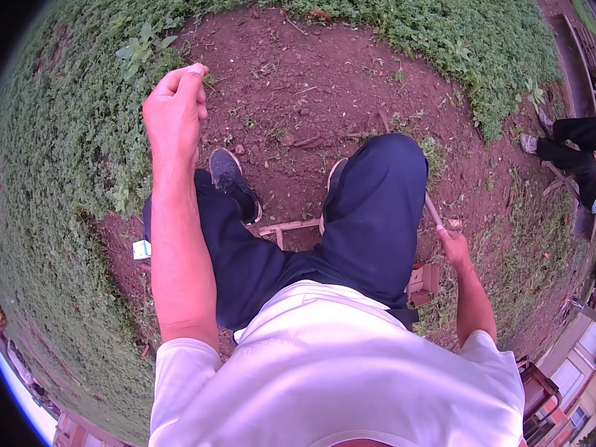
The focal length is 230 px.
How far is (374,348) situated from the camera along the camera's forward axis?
0.860ft

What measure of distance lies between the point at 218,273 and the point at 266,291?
0.383ft

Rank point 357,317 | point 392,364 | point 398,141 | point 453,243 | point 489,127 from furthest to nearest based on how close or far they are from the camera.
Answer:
point 489,127 → point 453,243 → point 357,317 → point 398,141 → point 392,364

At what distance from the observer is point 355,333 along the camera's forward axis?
0.307 m

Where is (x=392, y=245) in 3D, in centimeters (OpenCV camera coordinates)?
(15.1, 3.5, 34.5)

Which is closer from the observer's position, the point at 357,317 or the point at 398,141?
the point at 398,141

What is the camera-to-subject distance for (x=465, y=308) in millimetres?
371

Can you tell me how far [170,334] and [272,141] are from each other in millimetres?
632

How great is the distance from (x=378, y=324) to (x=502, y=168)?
1164 millimetres

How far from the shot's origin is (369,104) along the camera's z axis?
2.253 ft

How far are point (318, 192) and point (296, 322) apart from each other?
51.5 centimetres

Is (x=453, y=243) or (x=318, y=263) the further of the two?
(x=453, y=243)

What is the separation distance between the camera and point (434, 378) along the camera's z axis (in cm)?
17.5

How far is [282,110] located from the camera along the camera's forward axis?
2.179 feet

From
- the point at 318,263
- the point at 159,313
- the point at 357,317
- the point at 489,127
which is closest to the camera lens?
the point at 159,313

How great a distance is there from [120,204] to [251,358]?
678 millimetres

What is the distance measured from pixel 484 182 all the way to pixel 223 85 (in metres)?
1.208

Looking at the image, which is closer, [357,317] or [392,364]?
[392,364]

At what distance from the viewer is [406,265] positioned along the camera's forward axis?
1.221 feet

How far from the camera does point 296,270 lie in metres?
0.424

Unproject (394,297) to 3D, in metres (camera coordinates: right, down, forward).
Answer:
(0.190, 0.150, 0.410)

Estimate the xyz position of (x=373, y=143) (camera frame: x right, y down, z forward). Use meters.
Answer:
(0.109, -0.119, 0.310)

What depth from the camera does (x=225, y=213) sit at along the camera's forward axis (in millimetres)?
360
